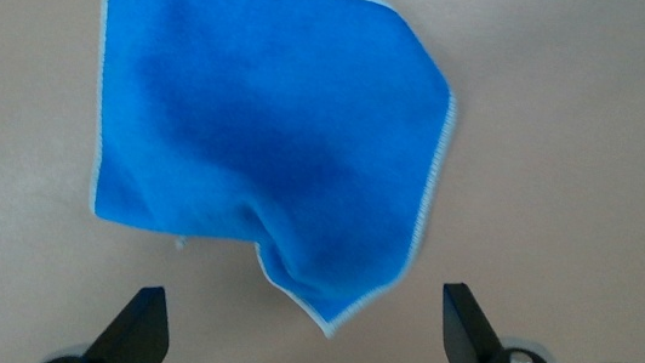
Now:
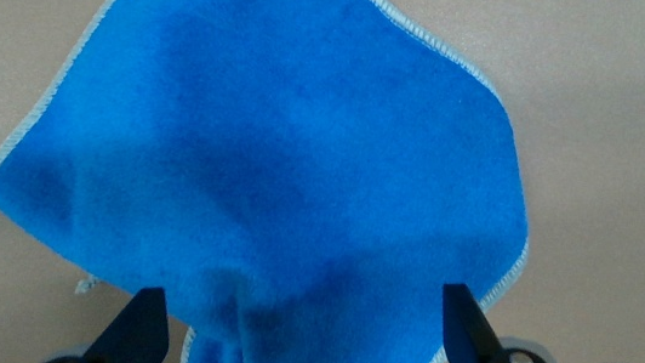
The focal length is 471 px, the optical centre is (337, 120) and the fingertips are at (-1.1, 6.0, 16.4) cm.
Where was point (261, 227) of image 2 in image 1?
[256, 166]
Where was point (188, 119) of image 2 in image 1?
[180, 122]
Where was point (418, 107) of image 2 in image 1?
[330, 38]
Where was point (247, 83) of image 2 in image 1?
[210, 77]
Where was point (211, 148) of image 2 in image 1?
[202, 133]
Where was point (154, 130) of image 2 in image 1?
[162, 139]
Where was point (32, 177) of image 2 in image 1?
[116, 194]
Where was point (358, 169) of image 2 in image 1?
[312, 98]
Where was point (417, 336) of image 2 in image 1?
[405, 189]
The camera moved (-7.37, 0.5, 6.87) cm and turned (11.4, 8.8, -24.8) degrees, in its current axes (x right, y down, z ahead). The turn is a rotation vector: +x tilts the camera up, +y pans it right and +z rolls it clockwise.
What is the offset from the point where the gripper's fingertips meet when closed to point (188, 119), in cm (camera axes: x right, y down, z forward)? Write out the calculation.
In image 1: (180, 122)
Lens distortion: small
Corrected for the turn = (180, 122) rotated by (-11.4, -8.8, 24.8) degrees = (90, 129)
Disparity in x = 90 − 188 = -98 px
Pixels from centre = 90 − 337 = -247 px
Depth = (focal length × move right − pixels from centre × move ahead) / disparity = (471 × (-7.37) − (-247) × 6.87) / (-98) = (-3471.27 − (-1696.89)) / (-98) = -1774.38 / (-98) = 18.1 cm
Right of the camera = (x − centre x) × depth / focal length = (188 − 337) × 18.1 / 471 = -5.7 cm
Down from the camera = (y − centre y) × depth / focal length = (119 − 120) × 18.1 / 471 = 0.0 cm
From the fingertips = (right, down, depth) − fingertips = (-5.7, 0.0, 18.1) − (-1.1, 6.0, 16.4) = (-4.6, -6.0, 1.7) cm
Between the fingers? no
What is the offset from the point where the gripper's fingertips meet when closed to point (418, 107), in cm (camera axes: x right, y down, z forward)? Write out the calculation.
In image 1: (330, 38)
Lens distortion: small
Corrected for the turn = (330, 38) rotated by (-11.4, -8.8, 24.8) degrees = (275, 119)
Disparity in x = 275 − 418 = -143 px
Pixels from centre = 275 − 337 = -62 px
Depth = (focal length × move right − pixels from centre × move ahead) / disparity = (471 × (-7.37) − (-62) × 6.87) / (-143) = (-3471.27 − (-425.94)) / (-143) = -3045.33 / (-143) = 21.3 cm
Right of the camera = (x − centre x) × depth / focal length = (418 − 337) × 21.3 / 471 = 3.7 cm
Down from the camera = (y − centre y) × depth / focal length = (107 − 120) × 21.3 / 471 = -0.6 cm
From the fingertips = (right, down, depth) − fingertips = (3.7, -0.6, 21.3) − (-1.1, 6.0, 16.4) = (4.8, -6.6, 4.9) cm
Between the fingers? no
